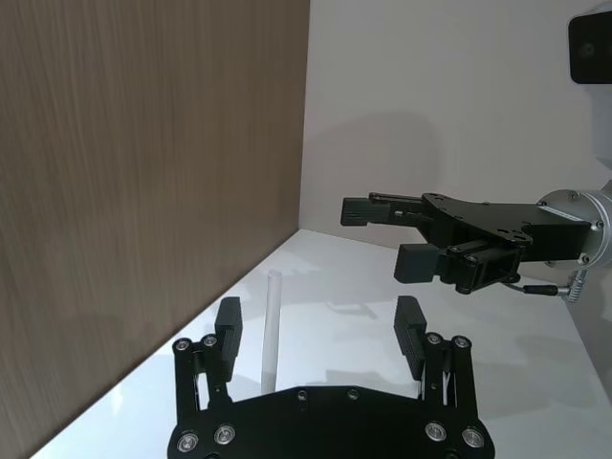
Operator: If I drew a straight line from the point at [77, 315] to the point at [543, 423], how long would it be in millimetres?
Robot: Roughly 485 mm in a straight line.
Operator: If I drew a straight line from the point at [368, 142] to the point at [89, 207], how long would it be in millimetres?
Robot: Roughly 518 mm in a straight line.
Operator: If I drew a straight line from the point at [225, 134] to the point at [413, 33], how long would it be in millimetres?
Robot: Roughly 362 mm in a straight line.
